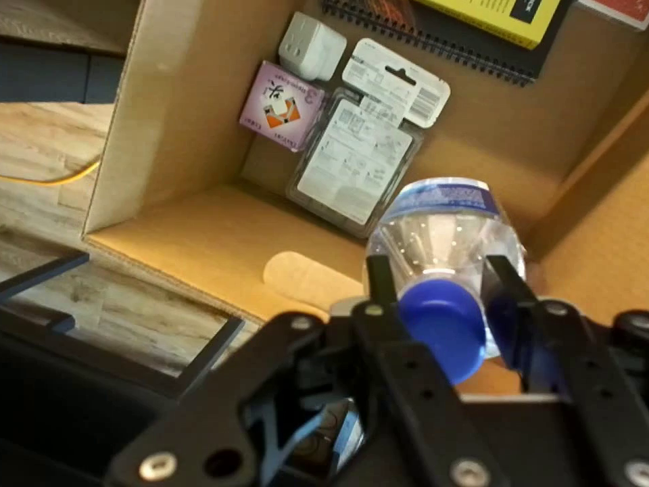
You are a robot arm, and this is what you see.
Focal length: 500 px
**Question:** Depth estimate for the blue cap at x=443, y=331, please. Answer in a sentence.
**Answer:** The blue cap at x=443, y=331 is at a depth of 15.6 cm.

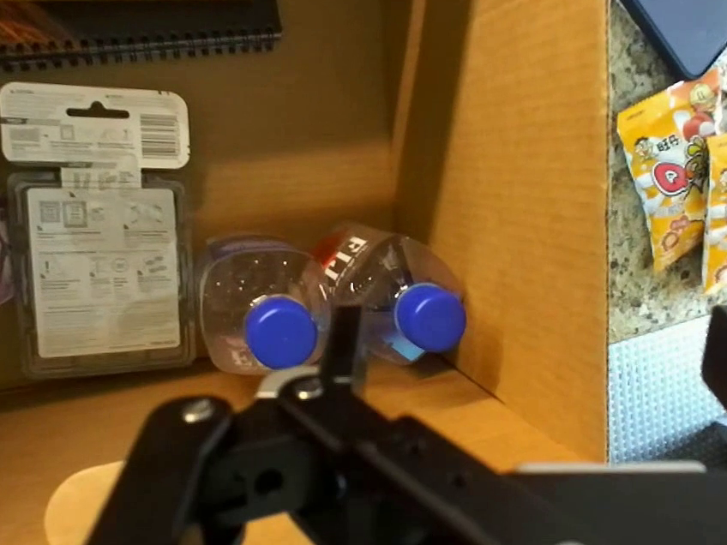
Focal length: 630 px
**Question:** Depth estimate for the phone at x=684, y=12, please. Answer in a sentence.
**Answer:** The phone at x=684, y=12 is at a depth of 36.9 cm.

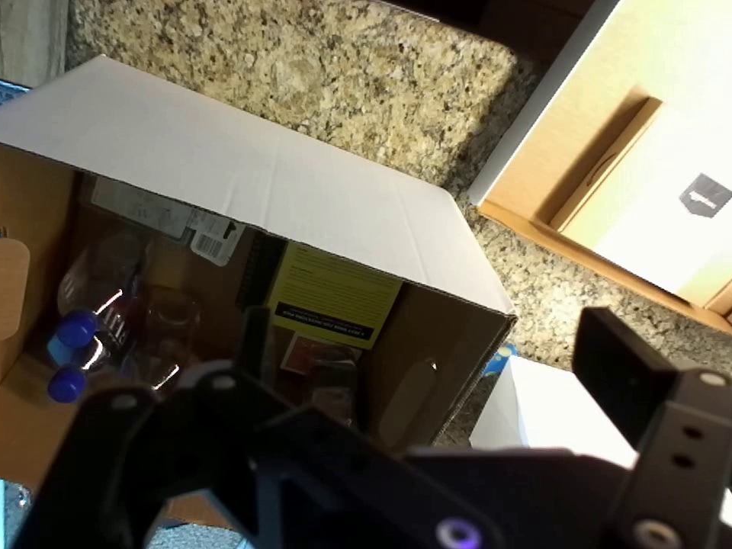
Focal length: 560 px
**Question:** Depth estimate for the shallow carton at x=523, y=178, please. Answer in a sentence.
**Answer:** The shallow carton at x=523, y=178 is at a depth of 63.6 cm.

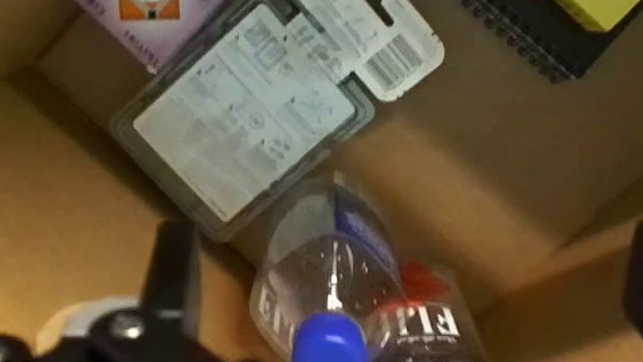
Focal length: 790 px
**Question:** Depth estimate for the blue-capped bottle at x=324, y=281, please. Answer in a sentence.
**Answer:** The blue-capped bottle at x=324, y=281 is at a depth of 34.5 cm.

